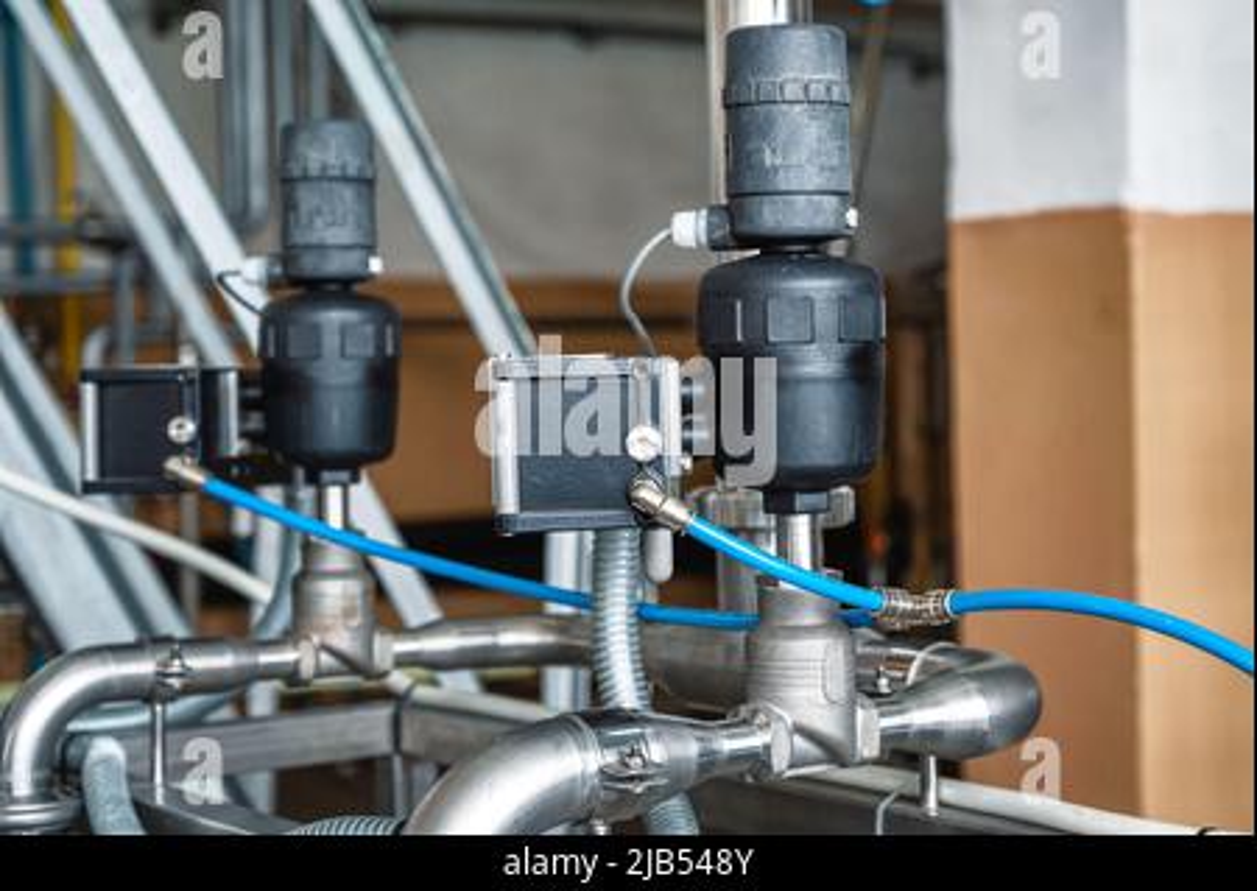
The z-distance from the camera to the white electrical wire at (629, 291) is 1.8 m.
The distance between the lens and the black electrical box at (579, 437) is 1.6 m.
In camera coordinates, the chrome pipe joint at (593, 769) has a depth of 1.6 m.
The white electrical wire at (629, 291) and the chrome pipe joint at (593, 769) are 0.4 m apart.
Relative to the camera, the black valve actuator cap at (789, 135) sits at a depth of 1.6 m.
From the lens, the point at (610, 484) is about 1.6 m away.
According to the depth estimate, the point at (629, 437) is 1.6 m from the camera.
